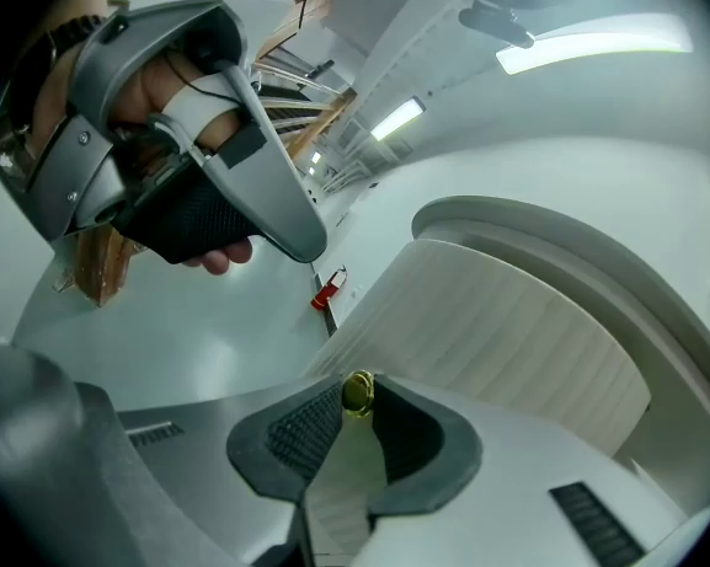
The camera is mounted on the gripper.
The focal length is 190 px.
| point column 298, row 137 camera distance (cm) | 203 |
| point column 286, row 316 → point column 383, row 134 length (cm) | 288 |
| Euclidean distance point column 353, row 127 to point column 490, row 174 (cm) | 314 |
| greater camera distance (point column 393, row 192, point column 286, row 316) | point column 393, row 192 |
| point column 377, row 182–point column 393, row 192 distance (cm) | 117 |
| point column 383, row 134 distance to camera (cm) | 238 |
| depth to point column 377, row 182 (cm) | 329 |
